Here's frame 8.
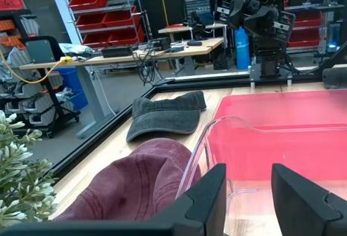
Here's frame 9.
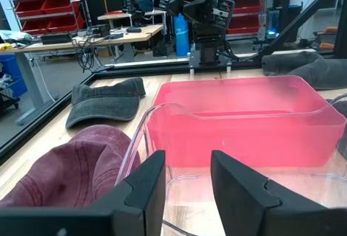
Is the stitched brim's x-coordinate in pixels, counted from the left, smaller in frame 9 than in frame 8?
yes
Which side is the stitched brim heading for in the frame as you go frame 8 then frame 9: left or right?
left
